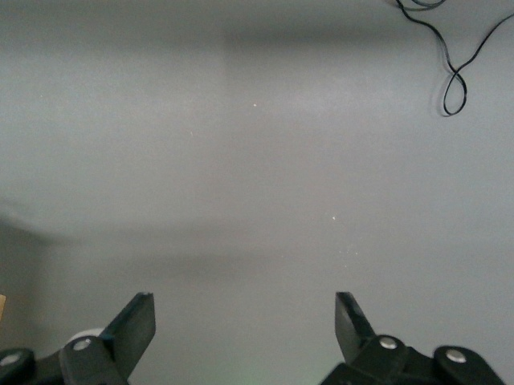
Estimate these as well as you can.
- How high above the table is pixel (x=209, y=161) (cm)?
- ~0.0 centimeters
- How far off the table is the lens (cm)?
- ~57.8 centimeters
